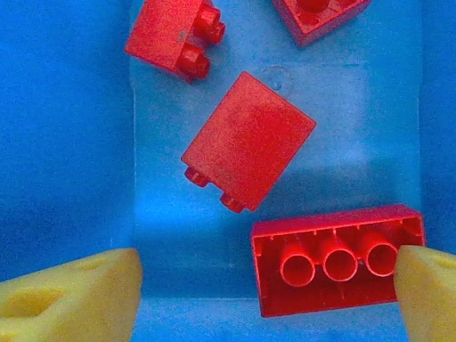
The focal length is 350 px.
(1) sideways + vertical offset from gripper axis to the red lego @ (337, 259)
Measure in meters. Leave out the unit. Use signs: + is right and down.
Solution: 0.027, 0.025
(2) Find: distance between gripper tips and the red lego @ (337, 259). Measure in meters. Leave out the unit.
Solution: 0.046
